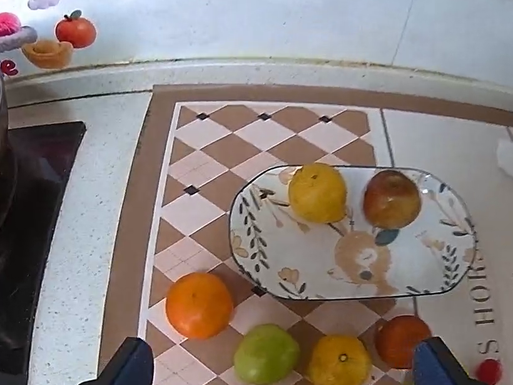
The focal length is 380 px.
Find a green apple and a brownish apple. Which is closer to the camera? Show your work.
Green apple: at (266, 354), depth ≈ 31.5 cm
Brownish apple: at (392, 198), depth ≈ 37.4 cm
Depths: 31.5 < 37.4
Closer to the camera: green apple
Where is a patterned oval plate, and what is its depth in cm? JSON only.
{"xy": [403, 261], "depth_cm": 40.1}
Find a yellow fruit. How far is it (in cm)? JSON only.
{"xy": [317, 192], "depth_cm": 37.0}
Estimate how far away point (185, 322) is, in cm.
32.8
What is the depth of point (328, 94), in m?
0.515
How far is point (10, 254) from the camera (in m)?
0.378
